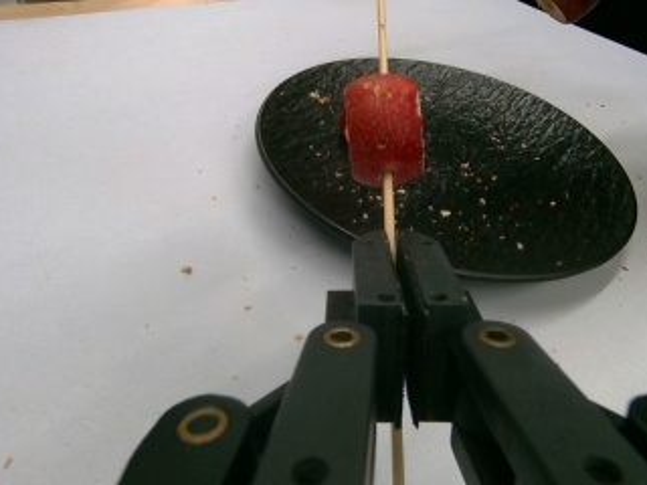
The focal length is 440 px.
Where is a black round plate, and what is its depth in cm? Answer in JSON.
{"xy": [522, 201], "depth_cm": 23.4}
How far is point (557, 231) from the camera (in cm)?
21.3
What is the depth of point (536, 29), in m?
0.501
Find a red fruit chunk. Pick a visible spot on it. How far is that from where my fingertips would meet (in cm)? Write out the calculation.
Where the fingertips would meet: pixel (385, 267), depth ≈ 11.2 cm
Red fruit chunk: pixel (383, 118), depth ≈ 9.6 cm
Forward = object depth - fingertip depth = 9.6 - 11.2 = -1.6 cm
Right of the fingertips ≈ -0.2 cm
Down from the fingertips ≈ -3.4 cm
Total distance = √(forward² + right² + down²) = √((-1.6)² + (-0.2)² + (-3.4)²) = 3.8 cm
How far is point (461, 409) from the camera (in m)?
0.073
